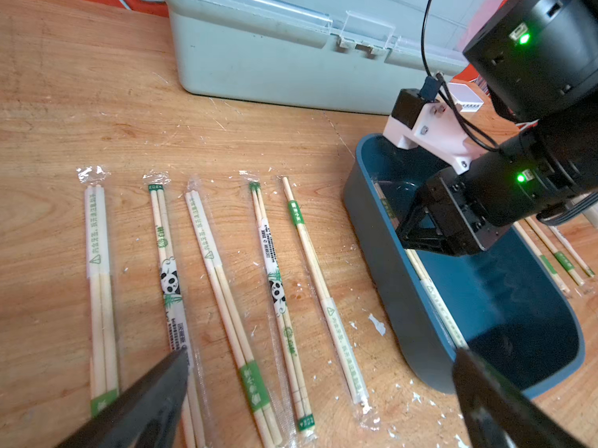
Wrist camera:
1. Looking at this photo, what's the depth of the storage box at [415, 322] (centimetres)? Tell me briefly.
19.6 cm, roughly.
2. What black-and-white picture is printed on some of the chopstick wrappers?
A panda
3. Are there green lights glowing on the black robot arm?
Yes, small green lights.
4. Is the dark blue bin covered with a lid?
No, the dark blue bin is open at the top.
